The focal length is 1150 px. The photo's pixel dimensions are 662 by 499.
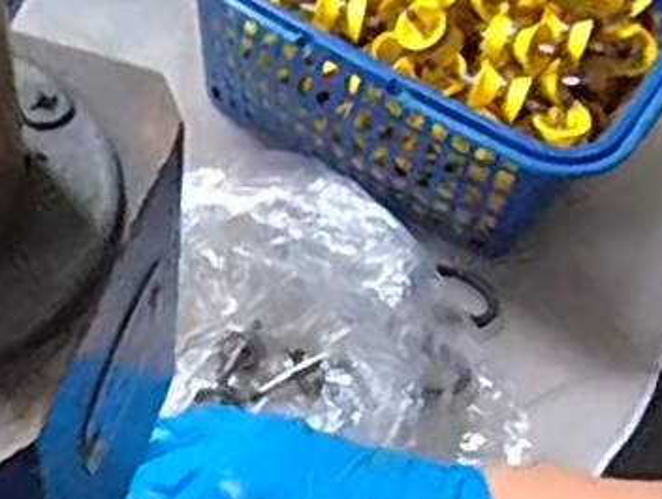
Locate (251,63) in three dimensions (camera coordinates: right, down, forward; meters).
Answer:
(-0.040, -0.094, 0.573)

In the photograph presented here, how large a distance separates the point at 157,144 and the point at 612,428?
0.442m

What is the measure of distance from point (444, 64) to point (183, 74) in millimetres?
203

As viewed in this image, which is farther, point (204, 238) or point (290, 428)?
point (204, 238)

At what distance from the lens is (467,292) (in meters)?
0.575

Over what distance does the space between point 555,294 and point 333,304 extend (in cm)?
15.3

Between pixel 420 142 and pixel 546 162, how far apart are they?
0.068 metres

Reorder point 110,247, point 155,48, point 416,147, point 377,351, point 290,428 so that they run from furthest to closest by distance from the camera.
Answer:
point 155,48 > point 416,147 > point 377,351 > point 290,428 > point 110,247

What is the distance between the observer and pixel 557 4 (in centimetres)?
56.3

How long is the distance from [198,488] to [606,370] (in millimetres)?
293

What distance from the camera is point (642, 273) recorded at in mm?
628

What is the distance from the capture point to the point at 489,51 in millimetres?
544

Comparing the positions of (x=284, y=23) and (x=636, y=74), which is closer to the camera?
(x=284, y=23)

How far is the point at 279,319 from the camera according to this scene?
0.550 metres

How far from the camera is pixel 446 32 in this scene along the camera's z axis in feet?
1.806

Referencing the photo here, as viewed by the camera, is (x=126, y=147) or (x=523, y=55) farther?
(x=523, y=55)

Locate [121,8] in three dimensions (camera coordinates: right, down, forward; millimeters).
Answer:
(-128, -147, 684)

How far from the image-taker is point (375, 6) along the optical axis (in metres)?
0.564

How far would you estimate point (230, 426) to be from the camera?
0.378 m

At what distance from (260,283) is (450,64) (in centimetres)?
13.9

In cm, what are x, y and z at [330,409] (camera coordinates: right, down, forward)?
(-0.1, 6.9, 50.4)

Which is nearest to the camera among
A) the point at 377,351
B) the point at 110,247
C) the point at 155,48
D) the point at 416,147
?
the point at 110,247

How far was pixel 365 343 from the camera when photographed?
0.492m
